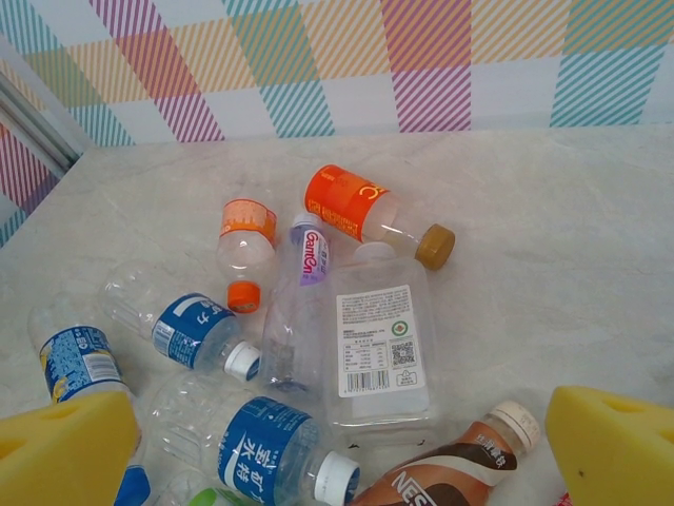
Input: Does `assert z(the orange-labelled bottle at 358,206) <= z(the brown bottle at 453,477)` pass, with z the distance along the camera's optical axis?
(1) yes
(2) no
Output: 2
Input: After giving the photo a quarter turn to the left, is the gripper below or above the brown bottle at 453,477?
(1) below
(2) above
Output: 1
Input: Is it correct to say that the brown bottle at 453,477 sits farther from the camera than the orange-labelled bottle at 358,206?
(1) yes
(2) no
Output: 2
